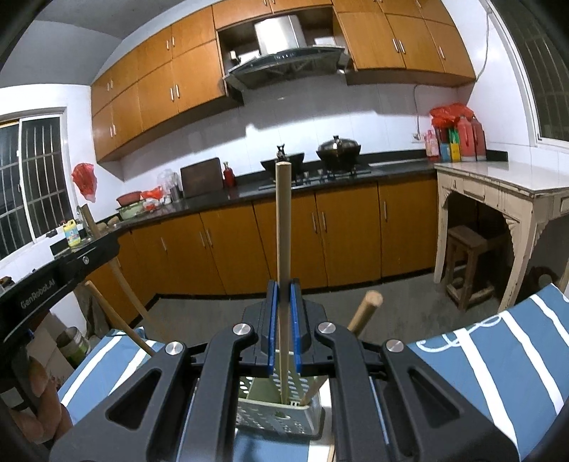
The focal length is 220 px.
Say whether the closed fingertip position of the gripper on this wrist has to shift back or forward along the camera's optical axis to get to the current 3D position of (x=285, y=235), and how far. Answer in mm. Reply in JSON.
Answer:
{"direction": "back", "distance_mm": 26}

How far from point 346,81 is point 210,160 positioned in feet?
4.47

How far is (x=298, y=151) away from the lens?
1717 mm

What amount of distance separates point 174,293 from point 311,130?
1.82 m

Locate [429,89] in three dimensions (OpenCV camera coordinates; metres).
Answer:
(1.299, -1.267, 1.325)

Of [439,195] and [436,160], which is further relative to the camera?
[436,160]

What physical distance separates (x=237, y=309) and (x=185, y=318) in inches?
17.04

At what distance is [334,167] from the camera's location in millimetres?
1437

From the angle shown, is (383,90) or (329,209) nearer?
(329,209)

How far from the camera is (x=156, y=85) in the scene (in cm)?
128.7

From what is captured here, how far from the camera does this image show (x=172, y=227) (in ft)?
4.79

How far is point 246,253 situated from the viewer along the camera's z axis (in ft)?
4.78

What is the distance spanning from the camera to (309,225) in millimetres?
1329

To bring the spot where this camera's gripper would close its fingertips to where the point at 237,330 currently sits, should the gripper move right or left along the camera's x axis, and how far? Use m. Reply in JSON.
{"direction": "left", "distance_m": 0.019}

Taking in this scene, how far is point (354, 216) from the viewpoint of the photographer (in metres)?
1.27

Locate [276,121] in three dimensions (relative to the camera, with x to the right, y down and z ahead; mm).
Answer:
(-62, -900, 1657)

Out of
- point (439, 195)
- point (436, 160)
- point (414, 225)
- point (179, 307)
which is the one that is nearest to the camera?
point (439, 195)

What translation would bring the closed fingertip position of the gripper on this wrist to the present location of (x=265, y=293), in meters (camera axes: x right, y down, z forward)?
(-0.138, 0.425, 1.452)

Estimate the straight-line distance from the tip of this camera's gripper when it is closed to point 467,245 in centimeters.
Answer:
115.6

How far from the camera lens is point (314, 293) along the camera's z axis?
4.988 feet

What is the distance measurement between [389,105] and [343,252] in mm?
1297

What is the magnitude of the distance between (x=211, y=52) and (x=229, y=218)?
1.28 metres

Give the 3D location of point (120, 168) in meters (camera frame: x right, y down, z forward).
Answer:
(-1.935, -0.739, 1.988)

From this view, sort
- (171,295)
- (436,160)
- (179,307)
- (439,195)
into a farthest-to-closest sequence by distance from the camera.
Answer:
(171,295)
(179,307)
(436,160)
(439,195)

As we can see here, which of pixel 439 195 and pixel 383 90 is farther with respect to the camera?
pixel 383 90

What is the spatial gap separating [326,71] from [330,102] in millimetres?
272

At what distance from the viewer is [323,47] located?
1019 mm
